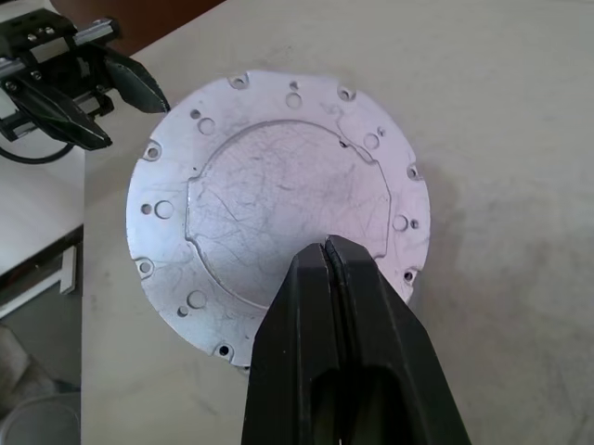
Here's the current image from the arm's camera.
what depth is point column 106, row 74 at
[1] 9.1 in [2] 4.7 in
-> [1] 9.1 in
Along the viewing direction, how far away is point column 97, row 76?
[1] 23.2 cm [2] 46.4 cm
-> [1] 23.2 cm
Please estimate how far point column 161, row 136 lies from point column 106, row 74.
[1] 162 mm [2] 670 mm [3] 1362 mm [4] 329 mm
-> [1] 162 mm
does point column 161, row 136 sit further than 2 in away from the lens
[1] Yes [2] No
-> [1] Yes
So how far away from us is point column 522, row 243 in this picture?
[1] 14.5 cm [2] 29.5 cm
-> [1] 14.5 cm
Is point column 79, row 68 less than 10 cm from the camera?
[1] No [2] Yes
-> [1] No
